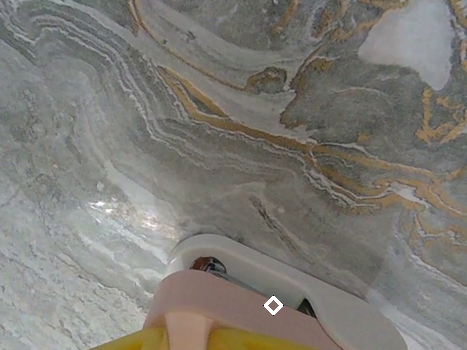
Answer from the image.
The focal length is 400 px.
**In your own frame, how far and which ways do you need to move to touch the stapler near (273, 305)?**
0.019m to the right / 0.004m up / 0.008m forward

